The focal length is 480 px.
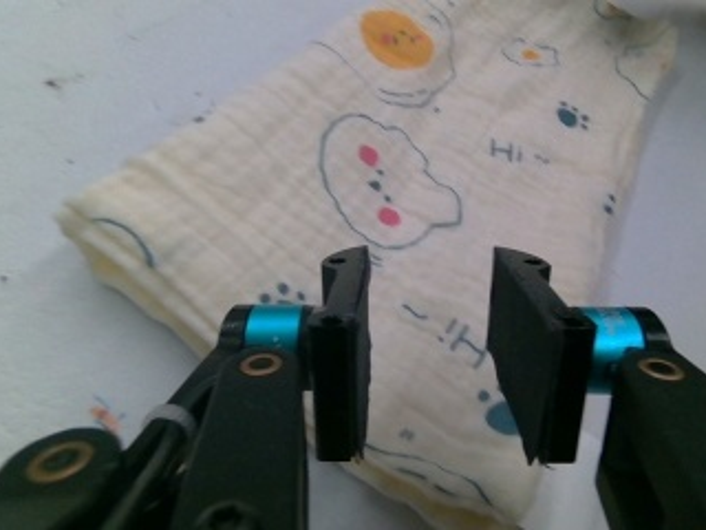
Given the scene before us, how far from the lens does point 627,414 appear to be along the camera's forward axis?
0.210ft

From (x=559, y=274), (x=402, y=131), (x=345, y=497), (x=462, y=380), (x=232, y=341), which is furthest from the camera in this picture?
(x=402, y=131)

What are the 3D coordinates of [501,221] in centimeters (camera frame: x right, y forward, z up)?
(5.7, 17.8, 1.6)

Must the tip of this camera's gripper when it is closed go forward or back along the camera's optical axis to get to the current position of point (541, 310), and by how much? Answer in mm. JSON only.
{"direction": "back", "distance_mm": 37}

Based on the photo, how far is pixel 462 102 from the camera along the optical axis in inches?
8.59

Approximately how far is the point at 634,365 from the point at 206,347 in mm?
102

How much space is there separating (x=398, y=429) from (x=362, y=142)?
0.112 m

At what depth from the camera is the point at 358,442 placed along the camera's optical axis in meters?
0.077

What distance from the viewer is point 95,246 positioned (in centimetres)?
13.3

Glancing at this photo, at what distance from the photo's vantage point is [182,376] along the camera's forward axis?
0.426ft

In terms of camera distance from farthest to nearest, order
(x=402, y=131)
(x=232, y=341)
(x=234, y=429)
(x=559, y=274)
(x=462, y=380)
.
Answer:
(x=402, y=131) > (x=559, y=274) > (x=462, y=380) > (x=232, y=341) > (x=234, y=429)

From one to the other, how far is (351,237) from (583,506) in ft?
0.343

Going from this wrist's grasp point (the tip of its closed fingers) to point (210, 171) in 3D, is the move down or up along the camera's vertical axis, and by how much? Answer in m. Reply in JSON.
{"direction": "up", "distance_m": 0.037}

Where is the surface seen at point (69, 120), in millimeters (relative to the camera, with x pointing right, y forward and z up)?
(-102, 178, 52)

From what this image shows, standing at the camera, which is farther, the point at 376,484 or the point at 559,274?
the point at 559,274

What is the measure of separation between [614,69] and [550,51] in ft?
0.125

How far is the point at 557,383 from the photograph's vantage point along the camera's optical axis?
0.070m

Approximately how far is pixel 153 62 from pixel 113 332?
0.125m

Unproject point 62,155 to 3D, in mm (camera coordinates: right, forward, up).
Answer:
(-98, 168, 37)

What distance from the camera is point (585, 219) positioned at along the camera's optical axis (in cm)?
18.6

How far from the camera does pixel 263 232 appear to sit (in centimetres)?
15.2

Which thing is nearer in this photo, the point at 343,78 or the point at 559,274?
the point at 559,274

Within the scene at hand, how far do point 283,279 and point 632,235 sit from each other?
0.141m

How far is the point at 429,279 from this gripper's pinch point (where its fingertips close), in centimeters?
4.7

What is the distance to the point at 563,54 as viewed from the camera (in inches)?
10.22

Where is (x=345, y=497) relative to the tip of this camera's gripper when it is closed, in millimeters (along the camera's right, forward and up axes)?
(-19, 5, -50)

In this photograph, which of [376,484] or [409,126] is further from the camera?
[409,126]
